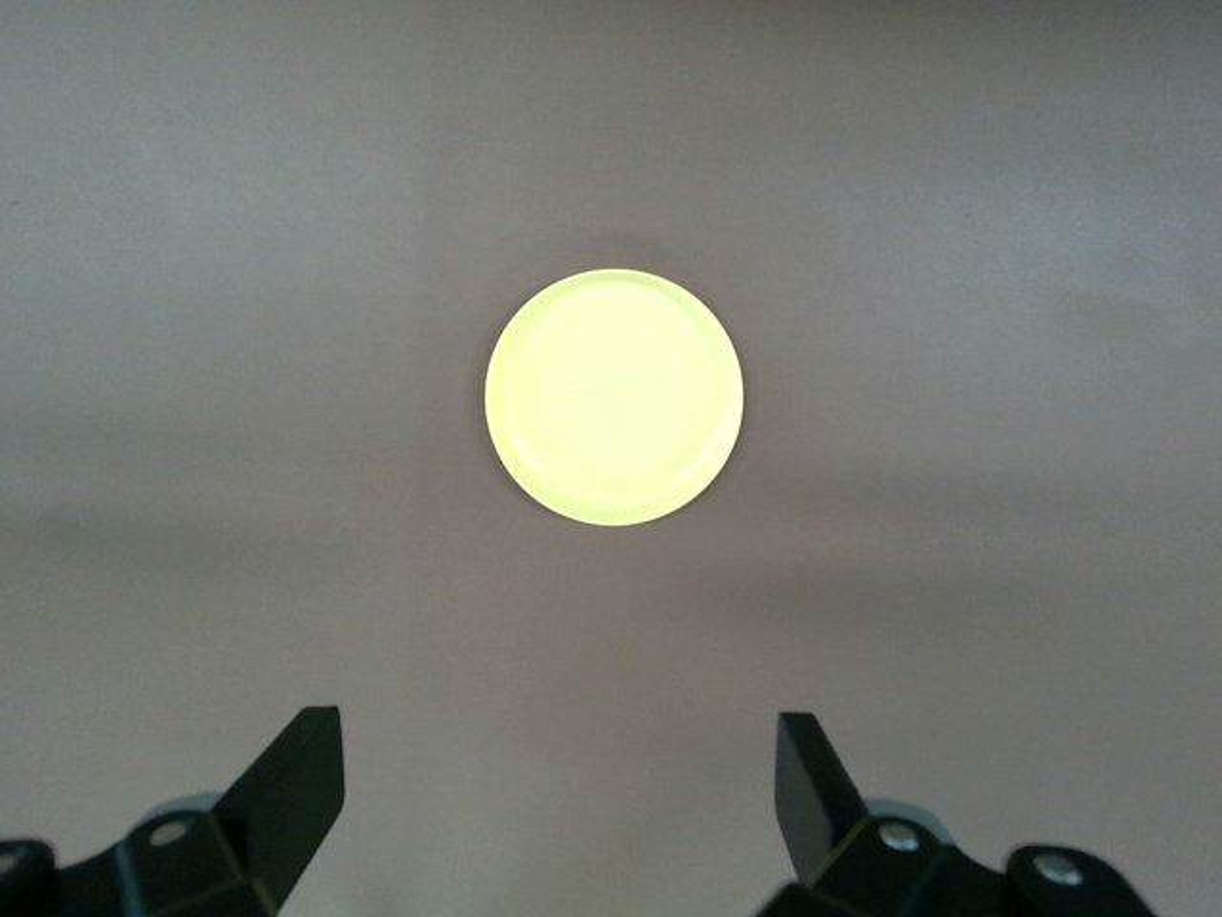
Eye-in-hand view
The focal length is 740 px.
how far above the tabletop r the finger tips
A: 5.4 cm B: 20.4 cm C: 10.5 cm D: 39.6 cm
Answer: D
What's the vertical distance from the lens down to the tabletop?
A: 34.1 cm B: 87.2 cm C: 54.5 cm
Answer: C
